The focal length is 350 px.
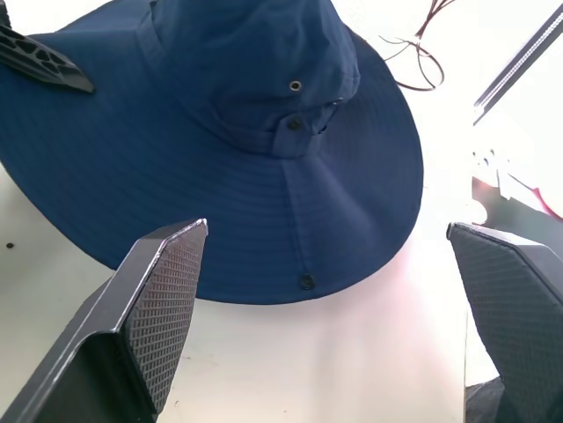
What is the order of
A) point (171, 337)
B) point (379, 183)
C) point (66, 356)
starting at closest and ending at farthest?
point (66, 356) → point (171, 337) → point (379, 183)

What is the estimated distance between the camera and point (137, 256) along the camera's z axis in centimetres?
7.1

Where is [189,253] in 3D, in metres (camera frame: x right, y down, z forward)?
(-0.022, 0.011, 0.088)

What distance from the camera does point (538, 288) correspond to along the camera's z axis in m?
0.065

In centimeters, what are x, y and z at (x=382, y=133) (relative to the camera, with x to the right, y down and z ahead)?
(7.8, -5.7, 26.0)

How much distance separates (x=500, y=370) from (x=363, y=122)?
209mm

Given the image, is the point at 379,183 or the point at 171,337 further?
the point at 379,183

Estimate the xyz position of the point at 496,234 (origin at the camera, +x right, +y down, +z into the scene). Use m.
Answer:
(0.053, 0.006, 0.084)

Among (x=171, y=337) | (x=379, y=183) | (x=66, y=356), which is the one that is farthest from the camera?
(x=379, y=183)

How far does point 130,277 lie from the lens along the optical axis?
0.215ft

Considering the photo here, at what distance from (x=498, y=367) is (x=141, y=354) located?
7.6cm

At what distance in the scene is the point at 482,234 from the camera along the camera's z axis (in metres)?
0.086

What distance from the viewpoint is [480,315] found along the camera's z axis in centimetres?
8.5

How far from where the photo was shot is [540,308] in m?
0.064

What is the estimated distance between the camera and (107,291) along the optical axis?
0.064 meters

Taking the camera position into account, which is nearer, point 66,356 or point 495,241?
point 66,356

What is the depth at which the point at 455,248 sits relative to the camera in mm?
100

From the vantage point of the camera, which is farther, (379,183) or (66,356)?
(379,183)

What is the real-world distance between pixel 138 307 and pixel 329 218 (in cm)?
15.7

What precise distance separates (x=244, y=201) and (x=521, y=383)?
5.74 inches

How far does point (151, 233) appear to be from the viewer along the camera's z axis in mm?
82

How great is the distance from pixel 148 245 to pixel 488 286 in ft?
0.258
